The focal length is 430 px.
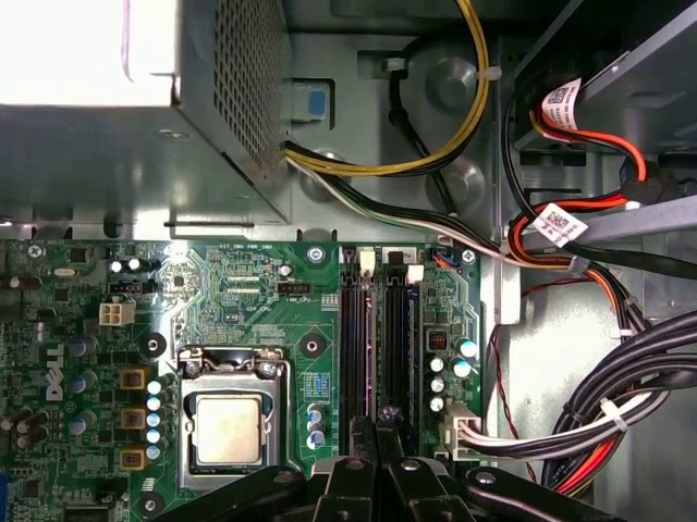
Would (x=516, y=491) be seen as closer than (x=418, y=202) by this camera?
Yes

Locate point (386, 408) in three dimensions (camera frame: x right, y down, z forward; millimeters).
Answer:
(17, 65, 197)

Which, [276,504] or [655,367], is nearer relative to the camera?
[276,504]

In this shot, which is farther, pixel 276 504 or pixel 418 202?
pixel 418 202

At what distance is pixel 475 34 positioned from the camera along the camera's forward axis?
156 millimetres

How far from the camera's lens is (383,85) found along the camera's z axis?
0.719 ft

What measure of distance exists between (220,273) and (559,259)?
0.15 m

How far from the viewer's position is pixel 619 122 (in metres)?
0.17

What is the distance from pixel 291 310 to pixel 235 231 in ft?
0.15

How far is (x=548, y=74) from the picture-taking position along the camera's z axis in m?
0.15

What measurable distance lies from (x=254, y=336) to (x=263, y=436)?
0.05m

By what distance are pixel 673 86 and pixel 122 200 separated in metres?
0.19

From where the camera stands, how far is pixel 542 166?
21.5 cm

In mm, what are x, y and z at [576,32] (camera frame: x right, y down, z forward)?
(83, -86, 156)

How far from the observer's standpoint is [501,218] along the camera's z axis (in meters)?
0.21

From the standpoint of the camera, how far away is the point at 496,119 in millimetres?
214

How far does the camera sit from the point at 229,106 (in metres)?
0.10
